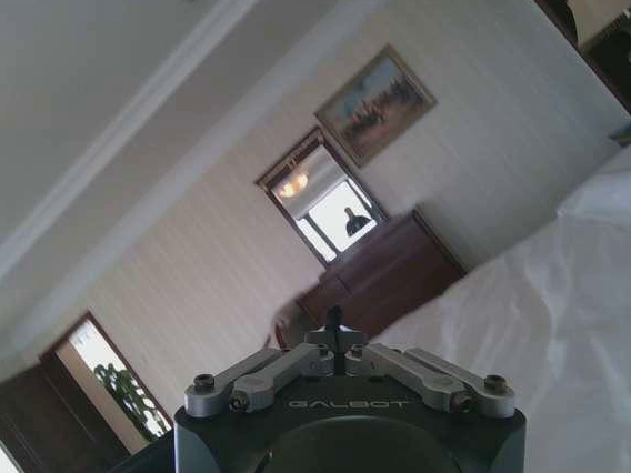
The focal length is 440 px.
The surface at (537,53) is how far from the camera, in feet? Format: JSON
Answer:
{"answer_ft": 10.5}
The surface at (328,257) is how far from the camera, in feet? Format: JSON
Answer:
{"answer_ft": 12.3}
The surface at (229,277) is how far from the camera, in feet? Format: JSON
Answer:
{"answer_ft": 13.3}
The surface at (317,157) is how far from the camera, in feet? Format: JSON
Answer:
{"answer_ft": 12.0}
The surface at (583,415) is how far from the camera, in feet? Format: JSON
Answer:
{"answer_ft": 2.0}
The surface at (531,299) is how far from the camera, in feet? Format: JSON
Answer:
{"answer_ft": 3.5}
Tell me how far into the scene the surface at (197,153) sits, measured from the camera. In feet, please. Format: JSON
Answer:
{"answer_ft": 12.7}
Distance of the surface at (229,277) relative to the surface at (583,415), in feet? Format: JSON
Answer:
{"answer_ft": 11.9}
